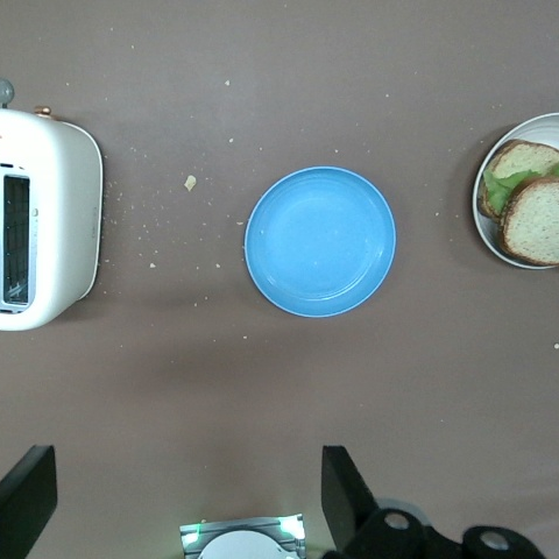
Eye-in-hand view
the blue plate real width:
19.8 centimeters
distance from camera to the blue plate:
60.8 centimeters
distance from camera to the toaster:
46.3 centimeters
